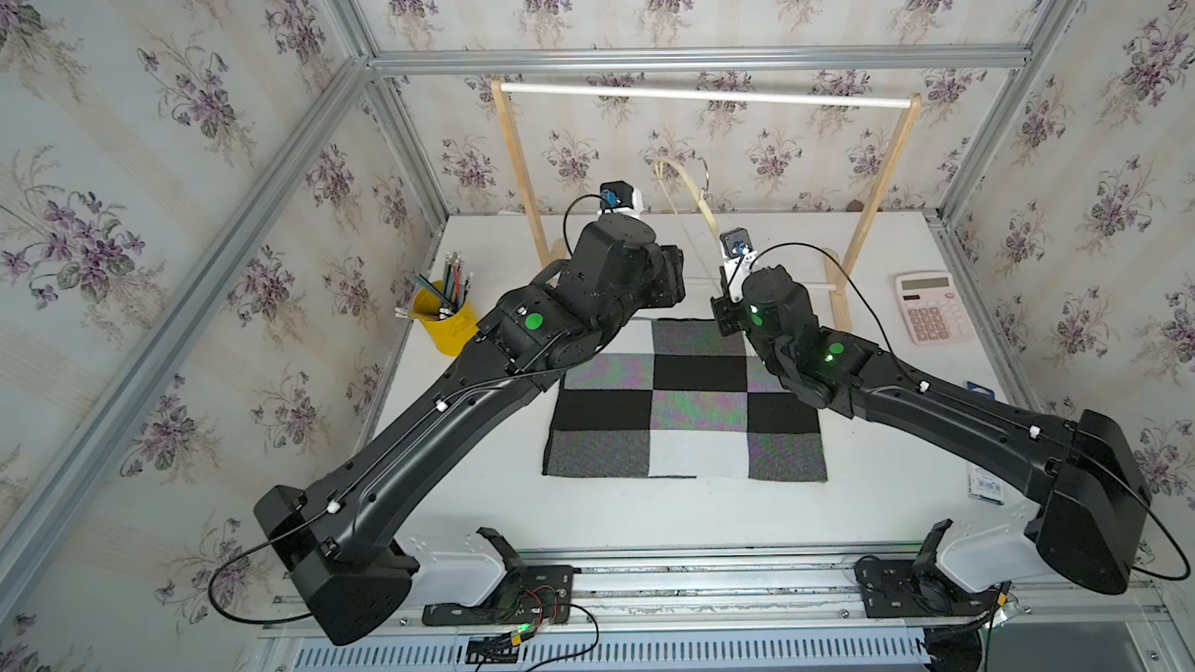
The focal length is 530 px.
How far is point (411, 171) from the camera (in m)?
1.132
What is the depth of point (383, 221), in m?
1.054
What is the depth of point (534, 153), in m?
1.160
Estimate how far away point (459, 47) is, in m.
0.980
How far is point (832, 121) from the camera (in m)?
1.108
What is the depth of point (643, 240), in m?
0.484
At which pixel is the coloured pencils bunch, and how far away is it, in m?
(449, 300), 0.957 m
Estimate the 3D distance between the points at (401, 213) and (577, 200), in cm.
74.8
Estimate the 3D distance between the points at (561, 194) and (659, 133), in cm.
28.0
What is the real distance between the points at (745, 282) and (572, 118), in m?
0.665
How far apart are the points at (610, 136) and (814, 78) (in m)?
0.429
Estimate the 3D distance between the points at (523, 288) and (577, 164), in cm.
74.9
